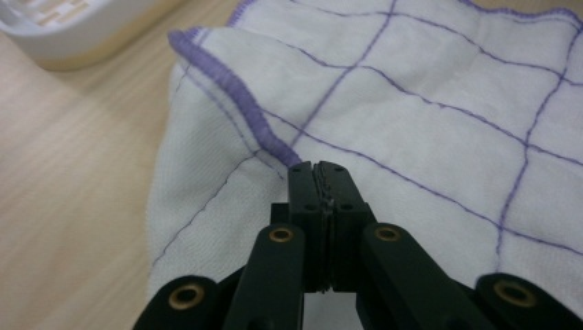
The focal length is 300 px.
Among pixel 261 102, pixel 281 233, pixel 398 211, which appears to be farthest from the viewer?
pixel 261 102

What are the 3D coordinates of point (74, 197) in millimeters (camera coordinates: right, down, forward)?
(-98, 15, 134)

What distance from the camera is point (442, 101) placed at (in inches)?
5.74

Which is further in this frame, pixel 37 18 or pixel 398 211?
pixel 37 18

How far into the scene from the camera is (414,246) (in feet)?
0.211

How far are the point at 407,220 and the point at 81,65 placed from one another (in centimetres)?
19.5

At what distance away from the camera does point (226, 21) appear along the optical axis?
0.188 meters

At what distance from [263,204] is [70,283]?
8.3 centimetres

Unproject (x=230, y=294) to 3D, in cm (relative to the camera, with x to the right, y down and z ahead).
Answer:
(-1.3, 2.7, 6.3)

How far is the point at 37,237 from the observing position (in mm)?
126

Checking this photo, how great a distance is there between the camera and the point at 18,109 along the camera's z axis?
0.164 metres

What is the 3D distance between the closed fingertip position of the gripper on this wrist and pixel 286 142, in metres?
0.032

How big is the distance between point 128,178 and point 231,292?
9.9 centimetres

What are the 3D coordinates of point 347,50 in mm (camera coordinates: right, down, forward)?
(31, -65, 167)

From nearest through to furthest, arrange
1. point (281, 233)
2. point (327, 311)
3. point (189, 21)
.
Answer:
point (281, 233) → point (327, 311) → point (189, 21)

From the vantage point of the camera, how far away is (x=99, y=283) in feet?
0.377

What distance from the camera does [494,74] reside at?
151 mm

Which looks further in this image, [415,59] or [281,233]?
[415,59]

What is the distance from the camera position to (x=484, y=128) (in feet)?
0.448

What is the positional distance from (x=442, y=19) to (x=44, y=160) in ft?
0.731

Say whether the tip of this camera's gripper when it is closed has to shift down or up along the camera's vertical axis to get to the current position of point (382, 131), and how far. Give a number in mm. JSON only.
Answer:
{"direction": "up", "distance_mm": 23}

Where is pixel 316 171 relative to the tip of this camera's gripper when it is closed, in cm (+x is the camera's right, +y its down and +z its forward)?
(-0.1, -0.5, -0.8)

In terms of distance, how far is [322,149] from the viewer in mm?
137

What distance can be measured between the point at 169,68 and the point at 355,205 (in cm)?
14.3

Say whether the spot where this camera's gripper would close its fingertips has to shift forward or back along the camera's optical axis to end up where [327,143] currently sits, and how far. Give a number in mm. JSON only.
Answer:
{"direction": "forward", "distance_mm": 25}

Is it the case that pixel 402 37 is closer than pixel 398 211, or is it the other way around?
pixel 398 211

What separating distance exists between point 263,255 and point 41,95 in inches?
7.11
